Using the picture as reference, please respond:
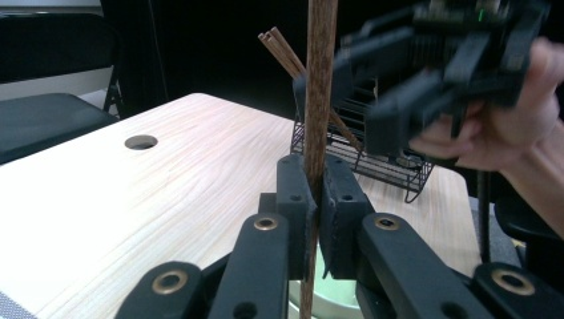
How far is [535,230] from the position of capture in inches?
14.99

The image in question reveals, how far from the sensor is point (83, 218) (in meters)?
0.321

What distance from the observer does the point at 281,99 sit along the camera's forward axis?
1182 mm

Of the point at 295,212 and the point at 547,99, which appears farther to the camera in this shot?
the point at 547,99

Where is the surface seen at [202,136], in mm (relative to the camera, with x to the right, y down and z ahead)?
(-141, -40, 517)

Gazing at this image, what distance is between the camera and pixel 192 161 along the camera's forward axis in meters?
0.446

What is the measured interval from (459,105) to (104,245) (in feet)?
1.088

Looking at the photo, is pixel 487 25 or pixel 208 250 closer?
pixel 487 25

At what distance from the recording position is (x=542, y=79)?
14.4 cm

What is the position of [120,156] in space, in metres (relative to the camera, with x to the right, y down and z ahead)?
(-0.242, -0.004, 0.430)

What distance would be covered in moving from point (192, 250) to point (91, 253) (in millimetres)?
98

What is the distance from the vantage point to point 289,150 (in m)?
0.514

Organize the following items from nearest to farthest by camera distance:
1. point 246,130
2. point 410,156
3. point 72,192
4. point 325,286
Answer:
point 325,286
point 72,192
point 410,156
point 246,130

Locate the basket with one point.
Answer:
(371, 160)

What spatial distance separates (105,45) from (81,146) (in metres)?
0.588

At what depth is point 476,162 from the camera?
212mm

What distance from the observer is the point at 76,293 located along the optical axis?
0.824ft

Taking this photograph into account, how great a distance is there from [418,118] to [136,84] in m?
1.511

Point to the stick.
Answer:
[319, 85]
